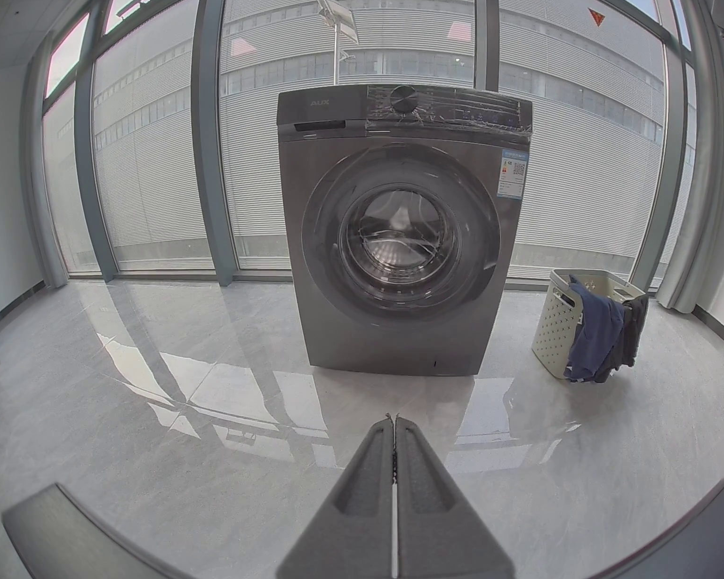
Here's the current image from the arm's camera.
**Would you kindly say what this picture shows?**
It shows a gripper facing a front-loading washing machine, with a basket of laundry beside it in a bright room with large windows.

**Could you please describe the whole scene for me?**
A dark grey front-loading washing machine stands on a shiny, pale floor in front of tall windows. To its right is a light-coloured laundry basket with dark clothes hanging over its edge. The jaws of a gripper are visible at the bottom of the view, and another building can be seen outside.

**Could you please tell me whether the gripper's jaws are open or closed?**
They are closed.

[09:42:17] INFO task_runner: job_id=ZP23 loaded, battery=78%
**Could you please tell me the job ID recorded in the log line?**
ZP23

**How far is the machine at pixel (402, 234) from pixel (291, 467)?**
66.3 centimetres

